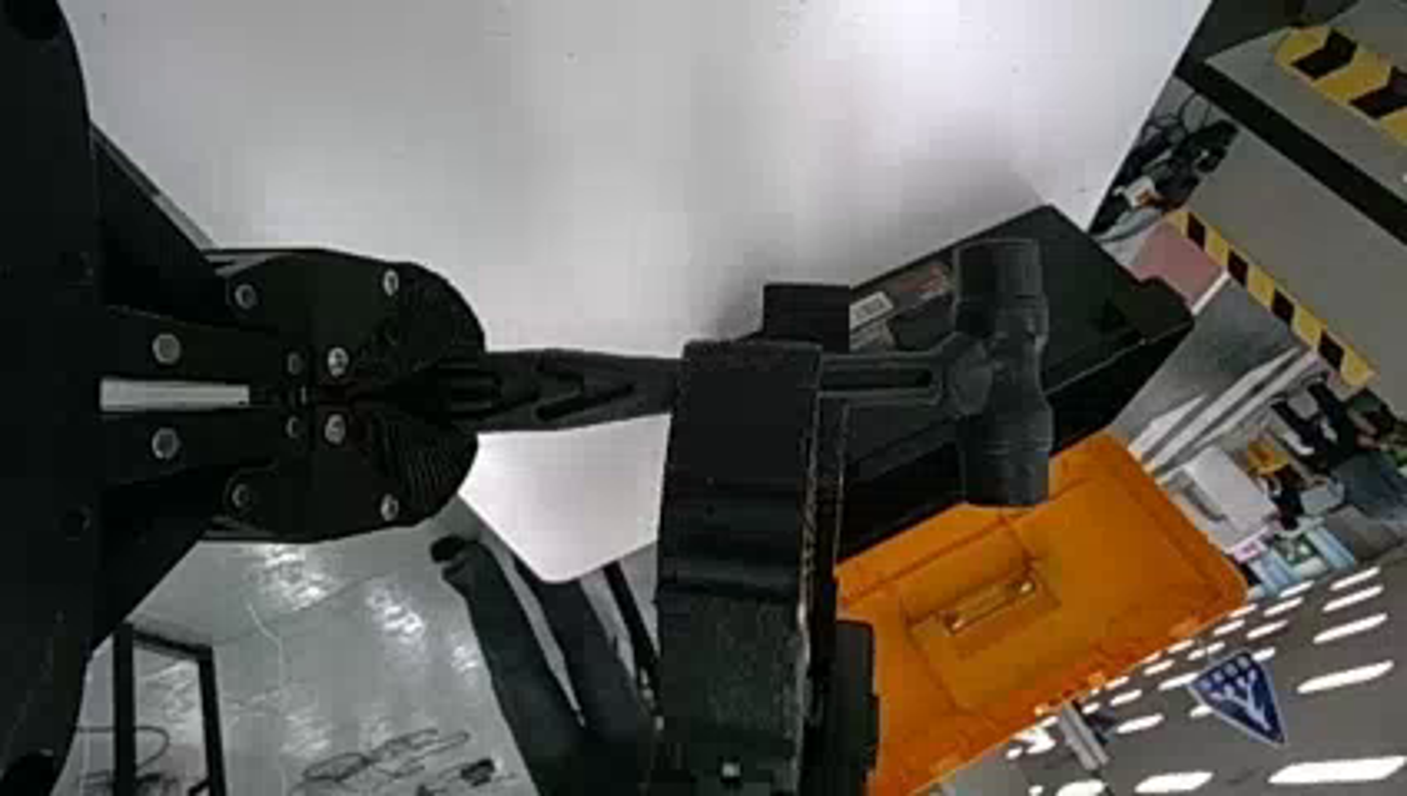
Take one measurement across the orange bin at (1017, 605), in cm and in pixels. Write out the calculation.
Real span ≈ 17.0 cm
Opposite edges: (957, 510), (1063, 697)
Span in the image = √((1063 - 957)² + (697 - 510)²) = 215 px
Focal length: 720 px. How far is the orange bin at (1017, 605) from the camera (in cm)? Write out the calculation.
Depth = focal length × real span / span in the image = 720 × 17.0 / 215 = 56.9 cm
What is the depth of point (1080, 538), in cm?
64.3
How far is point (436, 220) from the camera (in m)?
0.344
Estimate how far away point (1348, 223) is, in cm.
198.8
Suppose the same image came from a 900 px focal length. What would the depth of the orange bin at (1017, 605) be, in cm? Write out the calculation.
Depth = focal length × real span / span in the image = 900 × 17.0 / 215 = 71.2 cm
